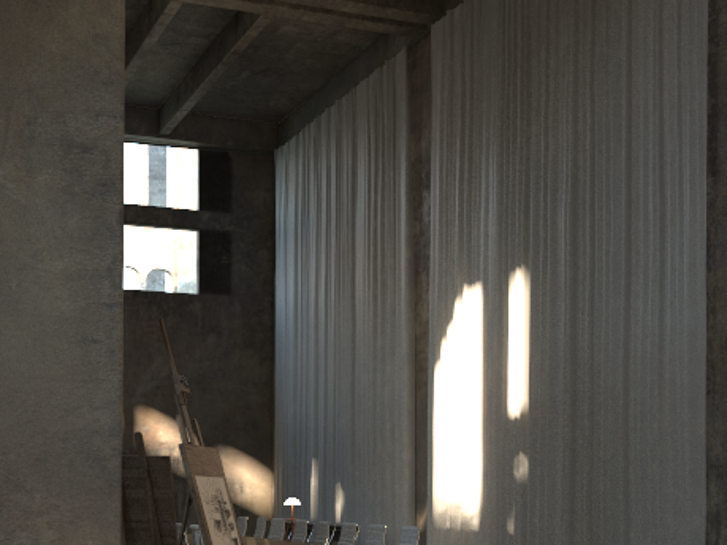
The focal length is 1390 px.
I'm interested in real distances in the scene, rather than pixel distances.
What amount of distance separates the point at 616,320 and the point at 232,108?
15.5 m

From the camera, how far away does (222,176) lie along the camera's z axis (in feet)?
102

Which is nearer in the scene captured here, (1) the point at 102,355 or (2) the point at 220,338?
(1) the point at 102,355

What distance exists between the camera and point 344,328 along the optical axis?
84.9ft

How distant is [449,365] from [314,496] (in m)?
6.89

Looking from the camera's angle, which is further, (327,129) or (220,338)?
(220,338)

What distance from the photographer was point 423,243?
22.9 meters

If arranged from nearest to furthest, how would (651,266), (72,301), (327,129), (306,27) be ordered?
(72,301) → (651,266) → (306,27) → (327,129)

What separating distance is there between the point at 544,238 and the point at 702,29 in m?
3.98

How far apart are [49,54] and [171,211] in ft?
80.8

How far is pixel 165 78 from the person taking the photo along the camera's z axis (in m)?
28.3

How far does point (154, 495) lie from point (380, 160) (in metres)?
16.8

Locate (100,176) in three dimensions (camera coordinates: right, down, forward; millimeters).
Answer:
(-1094, -383, 6118)

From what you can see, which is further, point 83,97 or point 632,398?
point 632,398

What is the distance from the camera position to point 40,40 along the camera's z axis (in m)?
6.12

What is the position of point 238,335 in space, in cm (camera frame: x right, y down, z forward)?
(-269, 138, 3066)

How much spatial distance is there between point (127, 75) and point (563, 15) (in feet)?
34.1

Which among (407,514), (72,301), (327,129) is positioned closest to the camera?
(72,301)

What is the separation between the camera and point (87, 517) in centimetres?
587

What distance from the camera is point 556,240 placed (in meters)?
18.1

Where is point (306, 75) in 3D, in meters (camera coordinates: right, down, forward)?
(-1.05, -3.68, 27.83)

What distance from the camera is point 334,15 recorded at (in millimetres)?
22862

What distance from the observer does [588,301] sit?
17088 mm
